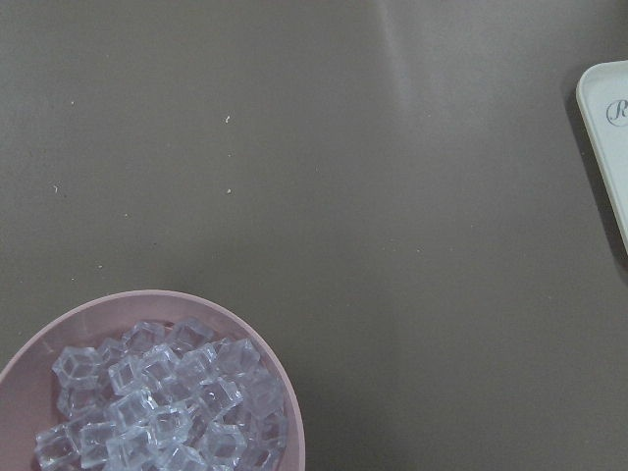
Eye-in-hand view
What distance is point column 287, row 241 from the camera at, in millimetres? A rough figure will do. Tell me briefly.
401 millimetres.
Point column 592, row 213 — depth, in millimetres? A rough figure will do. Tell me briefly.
Roughly 415 millimetres from the viewpoint.
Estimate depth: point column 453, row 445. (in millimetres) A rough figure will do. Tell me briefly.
363 millimetres, roughly.
